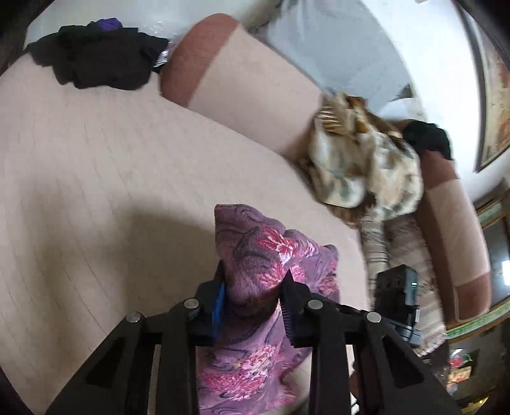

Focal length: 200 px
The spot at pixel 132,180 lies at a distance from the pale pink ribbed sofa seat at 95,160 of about 2.9 in.
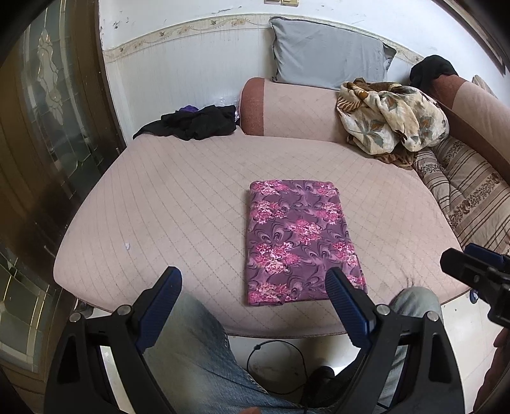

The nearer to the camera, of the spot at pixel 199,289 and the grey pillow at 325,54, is the spot at pixel 199,289.
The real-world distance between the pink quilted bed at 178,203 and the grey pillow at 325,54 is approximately 35.7 in.
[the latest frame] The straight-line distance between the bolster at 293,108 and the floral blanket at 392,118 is 16.3 in.
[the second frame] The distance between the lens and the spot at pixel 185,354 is 8.0 in.
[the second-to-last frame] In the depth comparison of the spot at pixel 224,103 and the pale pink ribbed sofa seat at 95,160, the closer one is the pale pink ribbed sofa seat at 95,160.
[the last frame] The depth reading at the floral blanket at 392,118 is 21.1 in.
